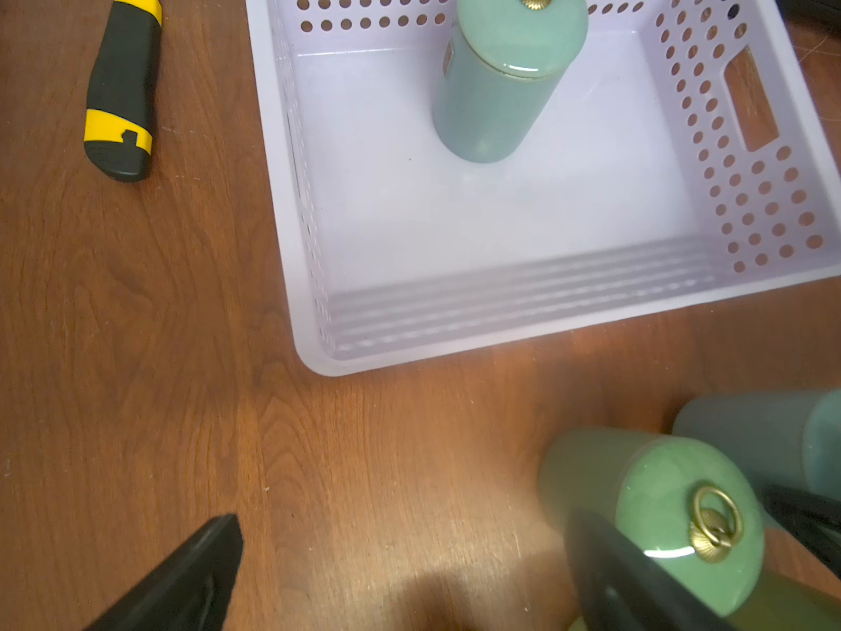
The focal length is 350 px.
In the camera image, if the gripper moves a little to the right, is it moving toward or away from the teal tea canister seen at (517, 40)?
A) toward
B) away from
A
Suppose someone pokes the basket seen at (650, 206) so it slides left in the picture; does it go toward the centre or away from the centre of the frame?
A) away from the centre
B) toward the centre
B
